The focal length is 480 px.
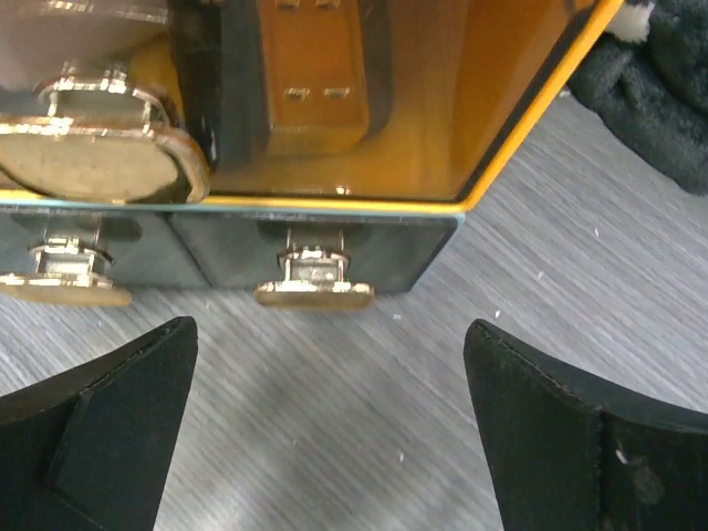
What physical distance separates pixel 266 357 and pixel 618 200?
0.576 feet

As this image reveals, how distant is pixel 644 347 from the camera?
20.3cm

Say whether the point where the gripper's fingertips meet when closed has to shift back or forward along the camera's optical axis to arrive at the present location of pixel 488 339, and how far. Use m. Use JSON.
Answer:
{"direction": "back", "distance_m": 0.022}

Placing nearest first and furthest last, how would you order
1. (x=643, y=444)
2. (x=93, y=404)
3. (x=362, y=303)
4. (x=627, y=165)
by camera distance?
1. (x=643, y=444)
2. (x=93, y=404)
3. (x=362, y=303)
4. (x=627, y=165)

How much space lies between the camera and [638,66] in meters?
0.215

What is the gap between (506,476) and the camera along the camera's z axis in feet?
0.378

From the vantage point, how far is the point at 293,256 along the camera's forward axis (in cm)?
15.0

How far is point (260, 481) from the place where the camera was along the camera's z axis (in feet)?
0.565

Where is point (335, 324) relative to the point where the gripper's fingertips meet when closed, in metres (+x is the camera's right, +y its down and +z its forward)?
(0.001, 0.004, 0.046)

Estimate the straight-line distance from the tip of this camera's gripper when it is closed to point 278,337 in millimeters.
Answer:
48

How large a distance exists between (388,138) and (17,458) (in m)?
0.086

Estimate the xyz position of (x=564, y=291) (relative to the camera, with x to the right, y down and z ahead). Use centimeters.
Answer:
(9.1, 1.1, 20.9)

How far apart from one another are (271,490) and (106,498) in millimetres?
91

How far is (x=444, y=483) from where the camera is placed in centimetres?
17.8

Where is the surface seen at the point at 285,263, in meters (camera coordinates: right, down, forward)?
(-0.022, 0.000, 0.151)

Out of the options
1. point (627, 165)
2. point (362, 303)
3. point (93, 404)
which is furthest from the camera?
point (627, 165)

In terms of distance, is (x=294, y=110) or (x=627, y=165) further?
(x=627, y=165)

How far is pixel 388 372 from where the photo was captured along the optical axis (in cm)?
19.0

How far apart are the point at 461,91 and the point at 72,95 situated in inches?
2.72

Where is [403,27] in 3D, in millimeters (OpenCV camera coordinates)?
(8, -38, 76)

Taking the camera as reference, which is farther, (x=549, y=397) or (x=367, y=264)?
(x=367, y=264)

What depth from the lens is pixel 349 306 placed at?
16.0cm

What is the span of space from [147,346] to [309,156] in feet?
0.196

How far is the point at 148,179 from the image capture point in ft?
0.300

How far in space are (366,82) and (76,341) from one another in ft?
0.525

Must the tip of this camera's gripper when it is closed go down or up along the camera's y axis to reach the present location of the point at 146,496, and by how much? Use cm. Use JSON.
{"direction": "down", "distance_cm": 3.5}
